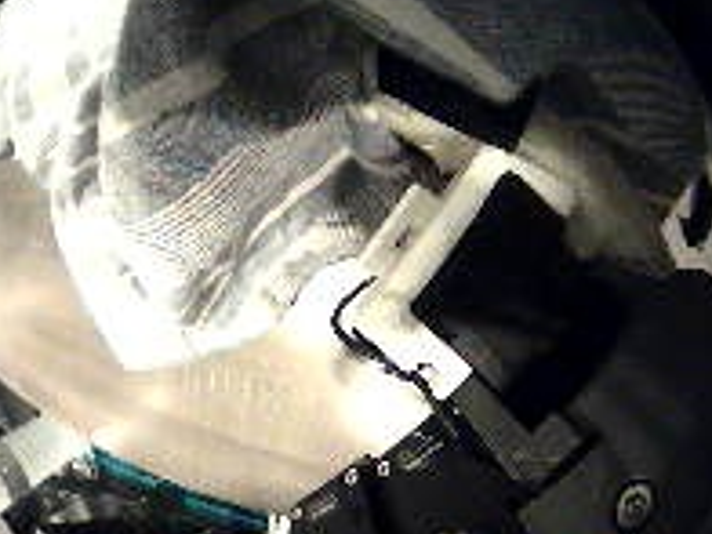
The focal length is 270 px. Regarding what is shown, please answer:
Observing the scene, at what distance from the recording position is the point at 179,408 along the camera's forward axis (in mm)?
141

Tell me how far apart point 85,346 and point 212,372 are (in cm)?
12.2

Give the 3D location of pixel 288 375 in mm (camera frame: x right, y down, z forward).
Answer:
(-35, 60, 141)

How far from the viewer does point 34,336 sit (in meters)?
0.13

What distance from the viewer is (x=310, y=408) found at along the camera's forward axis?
0.466ft

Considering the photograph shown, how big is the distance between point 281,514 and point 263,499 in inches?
0.79

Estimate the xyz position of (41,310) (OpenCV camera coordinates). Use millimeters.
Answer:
(-265, 22, 133)

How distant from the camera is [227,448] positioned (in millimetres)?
144

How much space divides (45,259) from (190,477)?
224 millimetres

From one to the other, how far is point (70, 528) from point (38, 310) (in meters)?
0.42

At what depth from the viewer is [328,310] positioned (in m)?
0.14

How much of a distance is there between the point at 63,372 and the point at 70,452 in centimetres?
26.6

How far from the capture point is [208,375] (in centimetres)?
14.0

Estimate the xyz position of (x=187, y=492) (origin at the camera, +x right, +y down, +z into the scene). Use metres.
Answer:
(-0.210, 0.306, 0.241)

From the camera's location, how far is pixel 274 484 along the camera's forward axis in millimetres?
146

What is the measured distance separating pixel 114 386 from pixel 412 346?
214 mm

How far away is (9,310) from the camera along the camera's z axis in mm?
130

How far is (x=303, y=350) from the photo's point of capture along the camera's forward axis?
0.14 m
